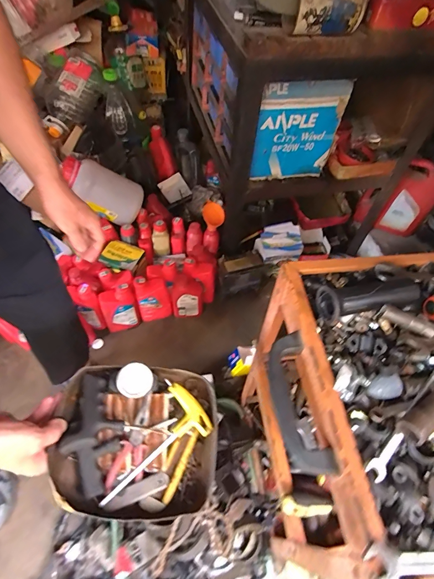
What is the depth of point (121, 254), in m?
1.167
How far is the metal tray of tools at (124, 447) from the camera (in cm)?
46.4
